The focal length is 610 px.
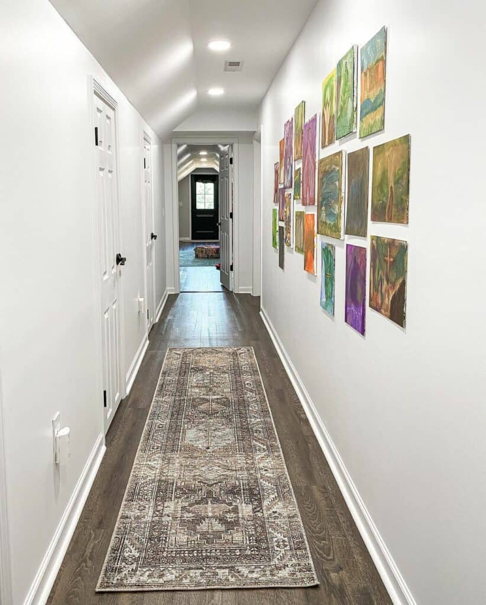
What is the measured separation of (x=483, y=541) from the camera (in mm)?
1394

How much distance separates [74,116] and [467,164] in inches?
71.8

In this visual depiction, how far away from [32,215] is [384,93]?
1.28 metres

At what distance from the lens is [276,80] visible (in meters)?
5.36

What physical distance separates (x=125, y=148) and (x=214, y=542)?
292 cm

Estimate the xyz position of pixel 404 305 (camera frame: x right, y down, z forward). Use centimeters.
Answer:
(51, 1, 194)

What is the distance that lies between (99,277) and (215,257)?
1055 centimetres

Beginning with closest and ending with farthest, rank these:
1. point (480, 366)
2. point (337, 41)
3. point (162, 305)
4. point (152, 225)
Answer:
1. point (480, 366)
2. point (337, 41)
3. point (152, 225)
4. point (162, 305)

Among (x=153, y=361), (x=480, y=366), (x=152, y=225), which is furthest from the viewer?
(x=152, y=225)

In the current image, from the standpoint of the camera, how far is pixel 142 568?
2207 mm

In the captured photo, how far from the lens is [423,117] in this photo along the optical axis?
1771 mm

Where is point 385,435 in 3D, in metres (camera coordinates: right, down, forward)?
(0.51, 0.48, 2.18)

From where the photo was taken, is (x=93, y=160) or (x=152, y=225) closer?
(x=93, y=160)

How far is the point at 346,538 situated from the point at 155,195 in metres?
5.02

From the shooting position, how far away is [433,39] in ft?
5.57

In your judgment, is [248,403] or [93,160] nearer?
[93,160]

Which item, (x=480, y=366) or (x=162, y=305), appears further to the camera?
(x=162, y=305)

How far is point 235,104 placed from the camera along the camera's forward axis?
7.08m

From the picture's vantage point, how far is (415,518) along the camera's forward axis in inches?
73.2

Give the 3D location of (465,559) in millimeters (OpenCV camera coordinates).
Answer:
(546, 633, 1496)

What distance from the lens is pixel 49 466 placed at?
2197mm

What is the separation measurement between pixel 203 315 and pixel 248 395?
2.94 m

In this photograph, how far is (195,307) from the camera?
7.58 metres
